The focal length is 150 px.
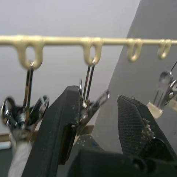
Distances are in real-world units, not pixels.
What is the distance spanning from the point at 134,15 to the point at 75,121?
0.96 metres

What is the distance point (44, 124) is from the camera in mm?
65

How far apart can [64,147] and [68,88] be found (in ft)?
0.12

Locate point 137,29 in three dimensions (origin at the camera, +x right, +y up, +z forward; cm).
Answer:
(26.8, 32.1, 79.5)

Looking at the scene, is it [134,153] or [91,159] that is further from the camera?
[134,153]

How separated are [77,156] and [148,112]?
0.05 metres

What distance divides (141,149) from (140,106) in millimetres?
23

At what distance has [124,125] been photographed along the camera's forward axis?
0.09 metres

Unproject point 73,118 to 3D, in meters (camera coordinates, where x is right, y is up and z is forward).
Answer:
(-0.007, -0.014, 0.066)

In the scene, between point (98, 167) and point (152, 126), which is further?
point (152, 126)

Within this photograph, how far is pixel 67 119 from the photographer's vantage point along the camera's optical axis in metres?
0.07

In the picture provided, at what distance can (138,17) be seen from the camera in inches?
30.72

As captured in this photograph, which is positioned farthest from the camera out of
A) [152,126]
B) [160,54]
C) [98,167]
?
[160,54]

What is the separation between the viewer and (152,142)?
63 millimetres

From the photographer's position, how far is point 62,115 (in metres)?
0.07

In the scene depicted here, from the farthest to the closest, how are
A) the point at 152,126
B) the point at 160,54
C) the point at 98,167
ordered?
the point at 160,54 → the point at 152,126 → the point at 98,167

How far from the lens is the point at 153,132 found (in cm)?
6.5

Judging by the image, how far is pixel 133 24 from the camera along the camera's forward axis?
2.624 ft

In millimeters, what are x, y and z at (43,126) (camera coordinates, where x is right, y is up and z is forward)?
(-20, -17, 63)

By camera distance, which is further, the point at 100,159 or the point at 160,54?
the point at 160,54

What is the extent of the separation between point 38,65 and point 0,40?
0.03m

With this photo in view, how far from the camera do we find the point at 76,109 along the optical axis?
0.233 ft
